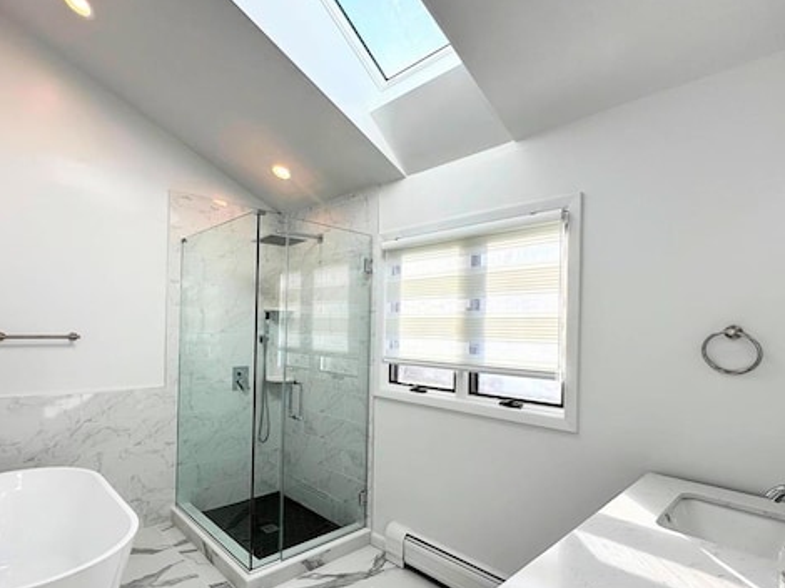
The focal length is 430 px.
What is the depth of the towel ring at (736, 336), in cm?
147.8
